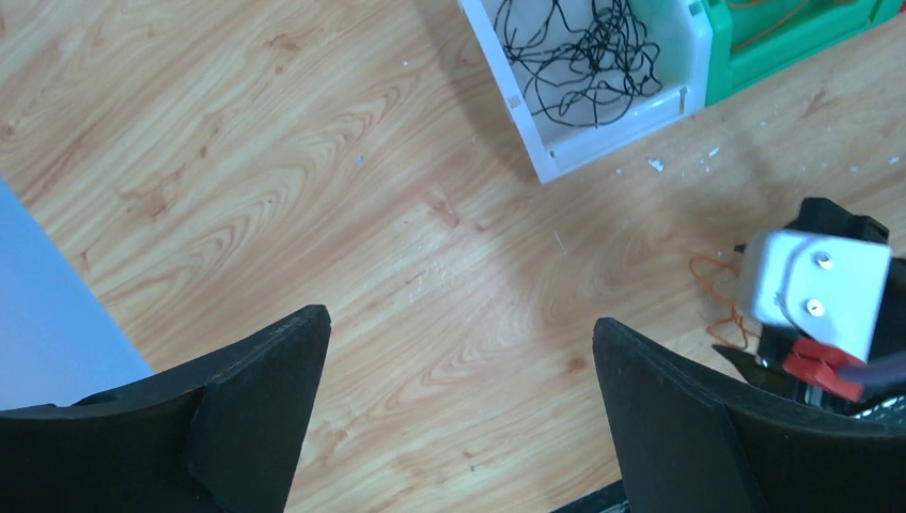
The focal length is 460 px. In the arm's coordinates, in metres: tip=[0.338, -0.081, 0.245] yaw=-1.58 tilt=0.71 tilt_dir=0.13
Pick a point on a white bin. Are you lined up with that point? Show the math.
White bin: pixel (564, 146)
Where the gripper would land if it went straight down: (496, 237)
Gap right in the picture ~ 0.046 m
Gap up in the picture ~ 0.068 m
Picture right, in the arm's axes = (cos(yaw), sin(yaw)) = (cos(-1.58), sin(-1.58)) = (-0.009, -1.000)
Picture up, in the arm's axes = (-sin(yaw), cos(yaw)) = (1.000, -0.009)
Move = gap right * picture right + gap up * picture up = 0.046 * (-0.009, -1.000) + 0.068 * (1.000, -0.009) = (0.068, -0.047) m
New position = tip + move = (0.338, -0.081) + (0.068, -0.047) = (0.406, -0.128) m
Distance to move = sqrt(0.068**2 + (-0.047)**2) = 0.083 m
Lined up (within 0.02 m)? 0.083 >= 0.02, so no
